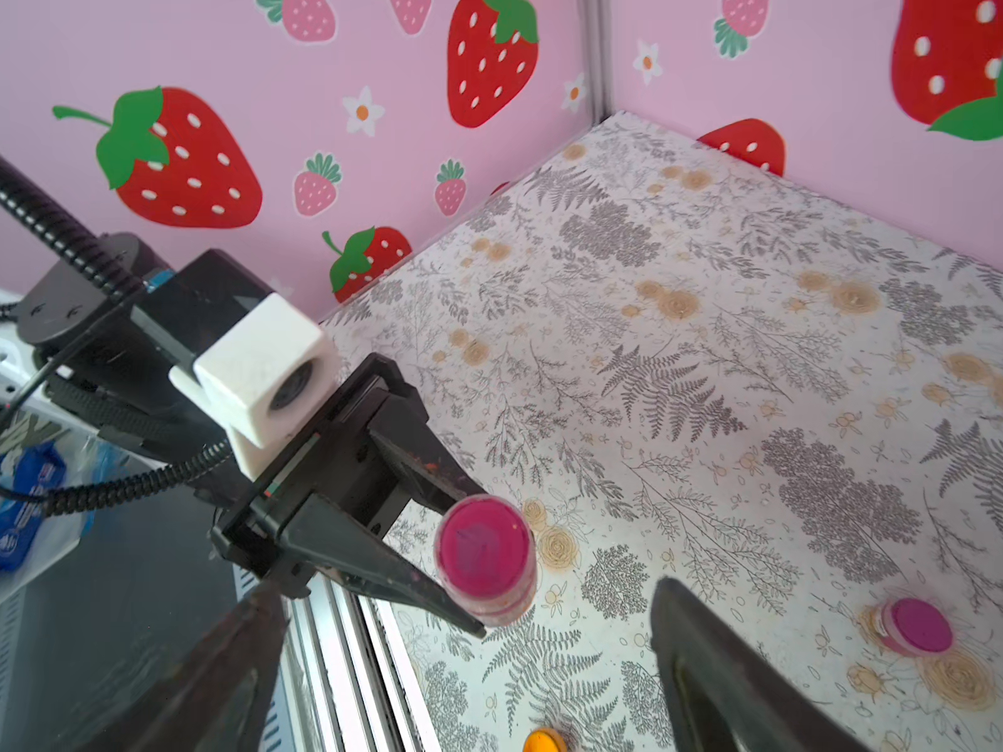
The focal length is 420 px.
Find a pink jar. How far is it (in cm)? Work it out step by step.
Location: (481, 541)
Edges: (445, 588), (530, 532)
Size in pixels = sqrt((530 - 445)^2 + (588 - 532)^2) = 102 px
Physical size ≈ 3.1 cm
Distance from the camera = focal length * physical size / size in pixels = 420 * 3.1 / 102 = 12.8 cm
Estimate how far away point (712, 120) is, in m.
0.631
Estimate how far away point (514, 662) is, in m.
0.392
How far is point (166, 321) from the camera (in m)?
0.112
